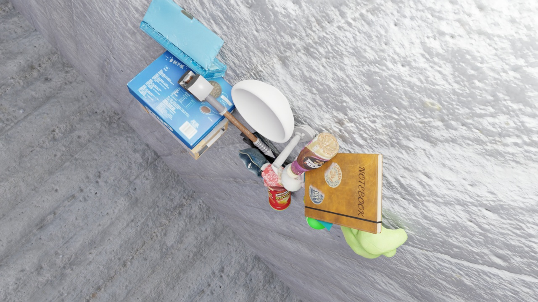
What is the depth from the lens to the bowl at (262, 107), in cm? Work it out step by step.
Edge pixels: (235, 83), (290, 138)
Physical span across the line of sight ≈ 18.0 cm
Span in the image = √((290 - 235)² + (138 - 83)²) = 78 px
Focal length ≈ 390 px
Distance from the camera = focal length × physical span / span in the image = 390 × 18.0 / 78 = 90.0 cm
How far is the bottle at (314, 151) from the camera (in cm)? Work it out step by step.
Edge pixels: (290, 171), (336, 138)
Physical span across the line of sight ≈ 13.2 cm
Span in the image = √((336 - 290)² + (171 - 138)²) = 57 px
Distance from the camera = focal length × physical span / span in the image = 390 × 13.2 / 57 = 90.3 cm
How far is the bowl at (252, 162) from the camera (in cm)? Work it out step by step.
Edge pixels: (238, 151), (261, 174)
Physical span across the line of sight ≈ 10.1 cm
Span in the image = √((261 - 238)² + (174 - 151)²) = 33 px
Distance from the camera = focal length × physical span / span in the image = 390 × 10.1 / 33 = 119.4 cm
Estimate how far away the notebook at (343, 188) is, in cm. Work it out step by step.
Edge pixels: (342, 153), (342, 226)
Physical span across the line of sight ≈ 16.7 cm
Span in the image = 226 - 153 = 73 px
Distance from the camera = focal length × physical span / span in the image = 390 × 16.7 / 73 = 89.2 cm
